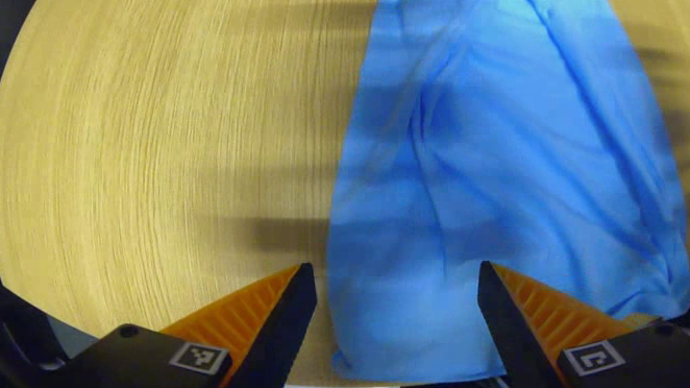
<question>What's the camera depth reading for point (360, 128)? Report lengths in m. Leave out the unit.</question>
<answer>0.211</answer>
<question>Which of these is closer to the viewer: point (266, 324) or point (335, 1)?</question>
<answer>point (266, 324)</answer>
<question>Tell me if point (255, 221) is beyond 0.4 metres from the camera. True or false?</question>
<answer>False.</answer>
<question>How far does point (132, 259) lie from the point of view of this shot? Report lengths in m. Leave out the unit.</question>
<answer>0.218</answer>
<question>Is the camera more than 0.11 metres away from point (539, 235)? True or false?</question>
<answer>True.</answer>
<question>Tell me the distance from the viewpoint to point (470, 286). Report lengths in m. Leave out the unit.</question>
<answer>0.197</answer>
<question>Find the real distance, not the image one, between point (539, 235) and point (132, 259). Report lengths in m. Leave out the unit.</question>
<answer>0.294</answer>
